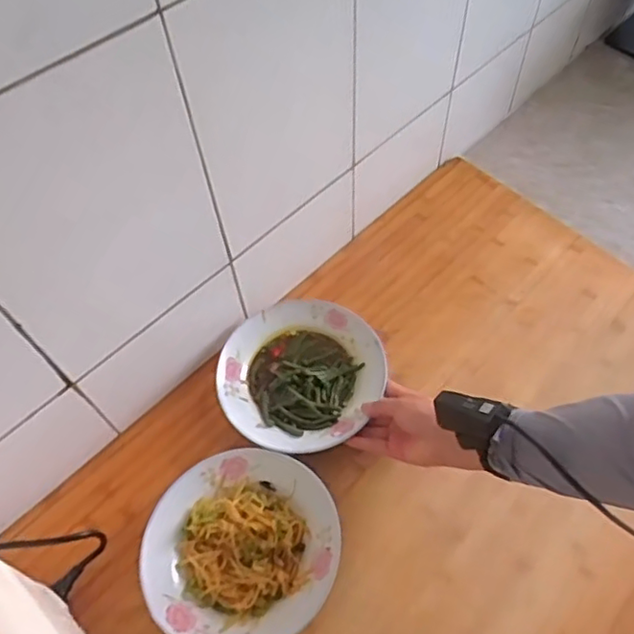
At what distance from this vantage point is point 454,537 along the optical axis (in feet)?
2.140

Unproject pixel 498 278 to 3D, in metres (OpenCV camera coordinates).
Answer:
(0.261, -0.056, 0.843)

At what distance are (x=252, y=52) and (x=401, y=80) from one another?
34.5 centimetres

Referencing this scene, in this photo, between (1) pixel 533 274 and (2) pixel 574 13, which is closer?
(1) pixel 533 274

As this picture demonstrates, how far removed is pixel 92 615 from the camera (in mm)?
631

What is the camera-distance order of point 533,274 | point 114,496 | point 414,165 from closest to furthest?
point 114,496 → point 533,274 → point 414,165

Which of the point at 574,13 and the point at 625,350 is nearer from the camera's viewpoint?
the point at 625,350

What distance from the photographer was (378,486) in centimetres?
67.1

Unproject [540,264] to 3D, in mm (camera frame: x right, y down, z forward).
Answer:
(328, -78, 854)

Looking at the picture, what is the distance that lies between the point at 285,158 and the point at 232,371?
0.257 metres

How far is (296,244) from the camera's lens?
37.76 inches

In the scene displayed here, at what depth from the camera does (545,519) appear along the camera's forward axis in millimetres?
653

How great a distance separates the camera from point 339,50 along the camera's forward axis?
0.620 metres

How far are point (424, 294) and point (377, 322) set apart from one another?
0.082 meters

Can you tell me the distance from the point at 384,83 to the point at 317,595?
0.676m

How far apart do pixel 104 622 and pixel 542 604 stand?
43.8 cm

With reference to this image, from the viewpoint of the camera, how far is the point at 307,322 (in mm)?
780

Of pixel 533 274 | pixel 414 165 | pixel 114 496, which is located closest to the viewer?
pixel 114 496

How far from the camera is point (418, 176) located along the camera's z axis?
0.987 m

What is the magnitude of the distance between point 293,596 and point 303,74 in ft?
1.726

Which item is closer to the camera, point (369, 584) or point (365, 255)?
point (369, 584)

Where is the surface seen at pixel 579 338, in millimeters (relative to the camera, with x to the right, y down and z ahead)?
(356, 28, 786)

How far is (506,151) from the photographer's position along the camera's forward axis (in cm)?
101.2
